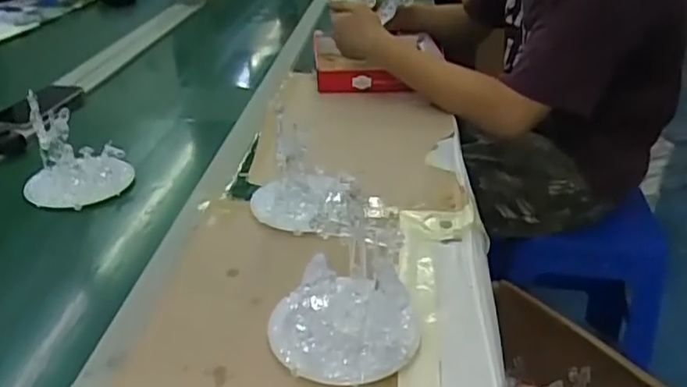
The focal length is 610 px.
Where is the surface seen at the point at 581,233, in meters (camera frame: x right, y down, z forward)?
(0.484, 0.082, 1.229)

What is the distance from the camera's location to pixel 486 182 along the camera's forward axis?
1.032 m

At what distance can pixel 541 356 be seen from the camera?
3.643 feet

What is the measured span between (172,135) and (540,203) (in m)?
0.627

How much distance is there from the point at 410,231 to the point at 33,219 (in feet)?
1.494

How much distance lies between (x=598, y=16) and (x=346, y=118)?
15.37 inches

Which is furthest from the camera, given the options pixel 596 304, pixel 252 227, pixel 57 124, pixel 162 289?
pixel 596 304

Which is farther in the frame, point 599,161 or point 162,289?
point 599,161

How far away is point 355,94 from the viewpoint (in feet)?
3.339

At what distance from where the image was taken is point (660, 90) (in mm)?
991

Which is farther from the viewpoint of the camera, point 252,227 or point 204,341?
point 252,227

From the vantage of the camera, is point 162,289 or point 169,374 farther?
point 162,289

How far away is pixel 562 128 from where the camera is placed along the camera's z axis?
0.967 m

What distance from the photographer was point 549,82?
94.8 centimetres

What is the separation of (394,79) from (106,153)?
484mm

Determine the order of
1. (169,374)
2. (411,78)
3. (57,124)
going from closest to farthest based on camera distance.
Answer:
(169,374)
(57,124)
(411,78)

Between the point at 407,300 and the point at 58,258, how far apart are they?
0.472 metres

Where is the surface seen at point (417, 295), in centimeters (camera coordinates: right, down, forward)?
(6.8, 9.4, 55.8)

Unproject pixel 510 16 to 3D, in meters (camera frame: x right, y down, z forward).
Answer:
(0.282, -0.299, 1.023)

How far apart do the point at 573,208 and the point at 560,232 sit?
0.099 m

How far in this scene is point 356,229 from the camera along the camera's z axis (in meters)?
0.524

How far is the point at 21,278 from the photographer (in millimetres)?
730

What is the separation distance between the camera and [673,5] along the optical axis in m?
0.917
